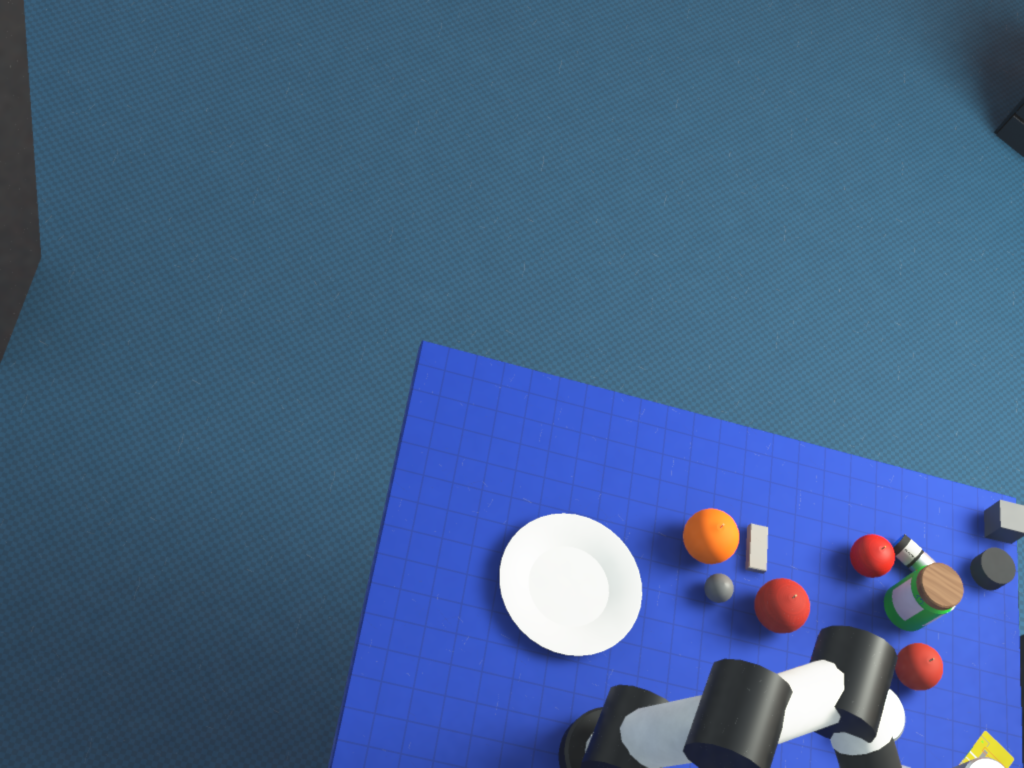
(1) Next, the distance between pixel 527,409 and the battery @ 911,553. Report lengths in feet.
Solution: ~1.9 feet
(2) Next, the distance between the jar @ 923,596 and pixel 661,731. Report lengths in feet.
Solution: ~1.7 feet
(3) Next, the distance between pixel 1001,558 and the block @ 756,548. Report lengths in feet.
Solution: ~1.2 feet
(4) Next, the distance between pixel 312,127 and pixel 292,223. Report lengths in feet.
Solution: ~0.8 feet
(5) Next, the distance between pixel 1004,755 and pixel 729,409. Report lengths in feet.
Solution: ~3.6 feet
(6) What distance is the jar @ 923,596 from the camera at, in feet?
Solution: ~6.3 feet
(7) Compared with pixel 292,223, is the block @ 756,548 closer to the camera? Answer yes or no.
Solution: Yes
